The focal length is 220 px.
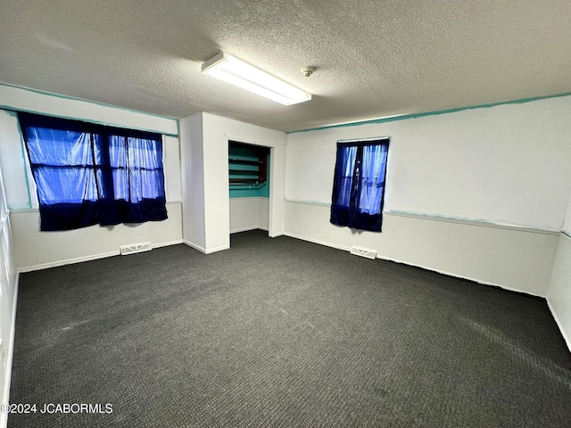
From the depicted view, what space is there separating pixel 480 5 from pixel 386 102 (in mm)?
1751

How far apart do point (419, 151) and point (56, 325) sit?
480 cm

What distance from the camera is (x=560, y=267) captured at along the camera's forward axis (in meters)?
2.42

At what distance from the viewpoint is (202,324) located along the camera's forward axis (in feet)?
6.94

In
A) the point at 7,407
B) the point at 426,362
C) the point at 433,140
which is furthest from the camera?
the point at 433,140

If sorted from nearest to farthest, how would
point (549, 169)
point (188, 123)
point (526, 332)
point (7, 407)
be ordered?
point (7, 407) < point (526, 332) < point (549, 169) < point (188, 123)

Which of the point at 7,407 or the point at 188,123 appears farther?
the point at 188,123

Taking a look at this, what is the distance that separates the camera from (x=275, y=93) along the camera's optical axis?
8.24 ft

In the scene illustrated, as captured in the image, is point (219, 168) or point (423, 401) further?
point (219, 168)

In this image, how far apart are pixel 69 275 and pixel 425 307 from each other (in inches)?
176

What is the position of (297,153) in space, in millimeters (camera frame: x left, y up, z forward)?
(-269, 1345, 5012)

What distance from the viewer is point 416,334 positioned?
2055 mm

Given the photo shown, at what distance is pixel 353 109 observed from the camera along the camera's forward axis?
10.7 feet

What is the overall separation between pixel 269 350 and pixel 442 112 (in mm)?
3752

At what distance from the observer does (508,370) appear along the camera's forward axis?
1.68 m

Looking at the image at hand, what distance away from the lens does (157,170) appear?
13.1ft

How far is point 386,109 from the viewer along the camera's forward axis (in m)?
3.24

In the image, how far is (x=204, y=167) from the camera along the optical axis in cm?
373

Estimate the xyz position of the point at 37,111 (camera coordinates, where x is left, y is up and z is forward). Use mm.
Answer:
(3206, 1334, 2906)

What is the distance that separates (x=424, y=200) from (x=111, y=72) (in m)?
4.26

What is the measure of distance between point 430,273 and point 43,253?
18.3 feet

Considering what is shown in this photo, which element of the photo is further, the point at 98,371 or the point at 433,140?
the point at 433,140

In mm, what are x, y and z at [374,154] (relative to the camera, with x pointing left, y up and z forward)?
(-1514, 1012, 3828)
